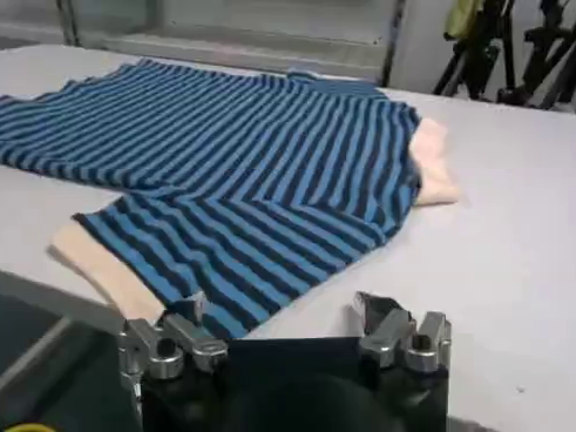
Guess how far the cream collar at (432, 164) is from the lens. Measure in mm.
It's about 393 millimetres away.
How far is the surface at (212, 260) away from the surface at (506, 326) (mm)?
Straight line: 181 millimetres.
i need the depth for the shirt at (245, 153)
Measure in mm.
Roughly 401 millimetres from the viewpoint.
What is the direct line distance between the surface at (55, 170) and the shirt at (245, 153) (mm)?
I'd say 178 millimetres.
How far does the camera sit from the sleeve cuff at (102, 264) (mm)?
Somewhere near 241 millimetres.
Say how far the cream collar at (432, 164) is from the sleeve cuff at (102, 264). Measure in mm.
Around 313 millimetres.
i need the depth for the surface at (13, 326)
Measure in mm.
It's about 1070 millimetres away.
